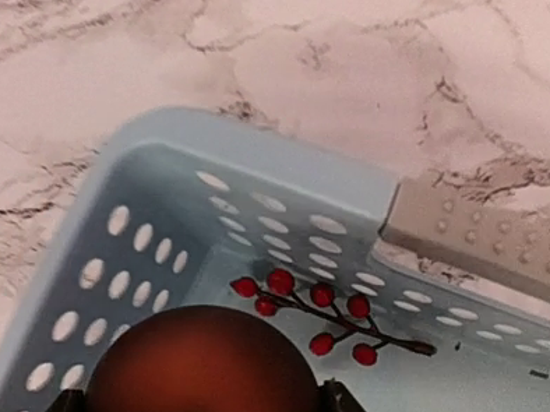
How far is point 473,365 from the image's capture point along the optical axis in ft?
0.518

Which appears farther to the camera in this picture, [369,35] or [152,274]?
[369,35]

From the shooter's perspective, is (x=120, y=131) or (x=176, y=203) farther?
(x=176, y=203)

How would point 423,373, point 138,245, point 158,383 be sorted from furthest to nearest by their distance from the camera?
point 423,373, point 138,245, point 158,383

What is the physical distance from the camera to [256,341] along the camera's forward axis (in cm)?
8.5

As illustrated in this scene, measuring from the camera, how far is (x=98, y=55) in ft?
0.709

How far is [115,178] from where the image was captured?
0.348 ft

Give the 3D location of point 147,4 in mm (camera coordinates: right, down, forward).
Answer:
(-63, -102, 222)

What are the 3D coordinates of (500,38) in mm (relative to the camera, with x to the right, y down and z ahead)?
(107, -74, 198)

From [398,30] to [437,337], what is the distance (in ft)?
0.430

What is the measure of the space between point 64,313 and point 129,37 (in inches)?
6.21

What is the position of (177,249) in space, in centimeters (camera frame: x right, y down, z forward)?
(-3.1, 1.4, 15.3)

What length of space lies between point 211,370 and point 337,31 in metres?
0.171

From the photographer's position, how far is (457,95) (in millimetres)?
192

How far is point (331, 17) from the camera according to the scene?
209 millimetres

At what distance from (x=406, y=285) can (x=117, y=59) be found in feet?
0.550

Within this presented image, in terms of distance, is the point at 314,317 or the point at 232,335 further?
the point at 314,317

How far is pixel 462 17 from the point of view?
20.3 centimetres

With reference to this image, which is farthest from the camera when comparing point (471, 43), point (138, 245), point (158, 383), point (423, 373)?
point (471, 43)

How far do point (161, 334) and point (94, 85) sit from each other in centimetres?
16.3

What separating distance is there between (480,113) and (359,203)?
0.401 ft

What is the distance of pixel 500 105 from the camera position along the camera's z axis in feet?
0.620

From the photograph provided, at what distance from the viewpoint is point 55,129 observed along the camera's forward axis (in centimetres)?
20.6
